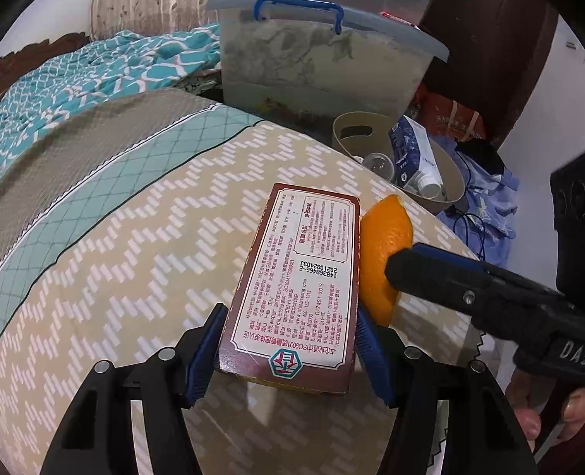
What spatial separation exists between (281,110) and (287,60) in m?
0.113

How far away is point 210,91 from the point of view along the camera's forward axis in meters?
0.468

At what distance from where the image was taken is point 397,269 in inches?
3.83

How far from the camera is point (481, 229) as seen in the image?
48.9 cm

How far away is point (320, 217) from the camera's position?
0.452 ft

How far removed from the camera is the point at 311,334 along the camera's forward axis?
95mm

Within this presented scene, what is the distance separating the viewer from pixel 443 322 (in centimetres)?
13.6

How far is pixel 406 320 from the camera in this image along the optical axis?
135 millimetres

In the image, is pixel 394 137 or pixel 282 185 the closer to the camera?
pixel 282 185

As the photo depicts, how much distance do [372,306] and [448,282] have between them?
1.83 inches

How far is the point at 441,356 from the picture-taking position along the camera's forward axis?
0.121 m

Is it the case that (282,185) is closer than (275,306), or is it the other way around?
(275,306)

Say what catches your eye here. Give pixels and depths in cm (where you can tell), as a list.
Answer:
- grey strip [84,122]
- blue handle [299,2]
- large translucent storage tub [316,67]: 33.7 cm
- beige bedspread [115,299]: 11.4 cm
- crumpled teal-and-white blanket [84,74]
- teal quilted band [142,159]

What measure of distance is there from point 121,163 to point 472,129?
119.7cm

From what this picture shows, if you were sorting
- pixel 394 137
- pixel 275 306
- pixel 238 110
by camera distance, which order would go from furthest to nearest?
pixel 394 137, pixel 238 110, pixel 275 306

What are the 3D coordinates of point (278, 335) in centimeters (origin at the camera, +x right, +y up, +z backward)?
(-0.6, -4.1, -9.4)

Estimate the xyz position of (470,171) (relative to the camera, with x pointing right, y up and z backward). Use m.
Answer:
(0.562, 0.220, -0.578)

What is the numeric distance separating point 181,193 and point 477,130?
45.82 inches
